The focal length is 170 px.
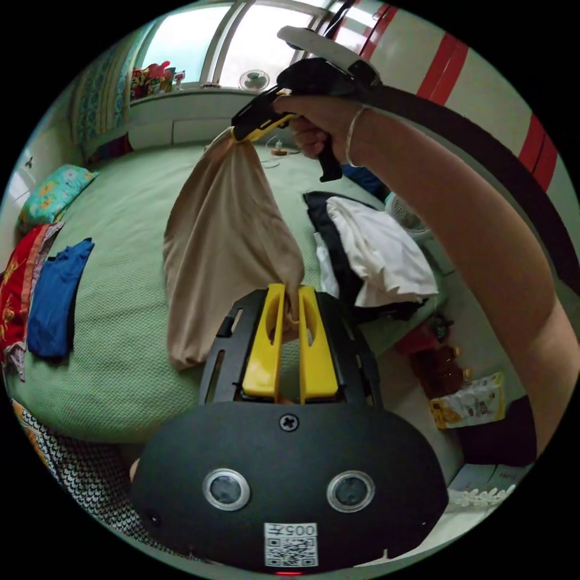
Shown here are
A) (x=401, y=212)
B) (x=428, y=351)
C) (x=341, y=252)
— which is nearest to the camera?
(x=341, y=252)

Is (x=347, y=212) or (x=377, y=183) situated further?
(x=377, y=183)

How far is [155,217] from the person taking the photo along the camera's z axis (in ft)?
1.405

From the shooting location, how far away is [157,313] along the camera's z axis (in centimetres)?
29.2

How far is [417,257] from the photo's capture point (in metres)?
0.392

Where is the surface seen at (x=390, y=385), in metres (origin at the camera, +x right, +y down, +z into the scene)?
(0.661, 0.613, 0.941)

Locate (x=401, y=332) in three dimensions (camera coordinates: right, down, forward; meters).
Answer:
(0.378, 0.130, 0.513)

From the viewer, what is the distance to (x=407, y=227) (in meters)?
0.693

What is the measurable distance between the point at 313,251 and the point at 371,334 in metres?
0.306

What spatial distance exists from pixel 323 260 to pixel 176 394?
0.446 metres

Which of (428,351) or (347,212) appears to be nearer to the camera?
(347,212)

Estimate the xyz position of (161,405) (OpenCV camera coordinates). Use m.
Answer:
(-0.248, 0.207, 0.219)

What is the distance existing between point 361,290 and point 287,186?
68.0 cm

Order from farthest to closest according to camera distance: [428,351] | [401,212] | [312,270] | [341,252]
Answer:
[428,351] → [401,212] → [312,270] → [341,252]

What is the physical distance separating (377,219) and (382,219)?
3.1cm

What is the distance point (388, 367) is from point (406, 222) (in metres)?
0.922

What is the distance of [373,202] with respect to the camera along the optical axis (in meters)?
0.949

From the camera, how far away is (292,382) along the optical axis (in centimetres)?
32.4

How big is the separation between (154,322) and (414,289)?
58.0 centimetres

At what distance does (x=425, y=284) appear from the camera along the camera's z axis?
14.54 inches

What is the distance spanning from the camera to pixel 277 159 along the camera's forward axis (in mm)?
974

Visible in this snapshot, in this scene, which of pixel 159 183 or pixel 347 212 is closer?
pixel 347 212

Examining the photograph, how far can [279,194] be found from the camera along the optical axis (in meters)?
0.669
